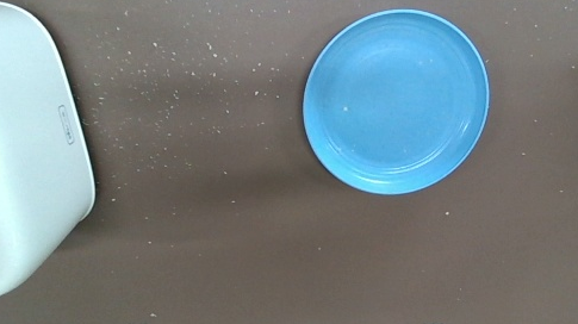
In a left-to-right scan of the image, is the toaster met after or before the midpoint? before
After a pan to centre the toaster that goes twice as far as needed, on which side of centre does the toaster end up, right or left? right
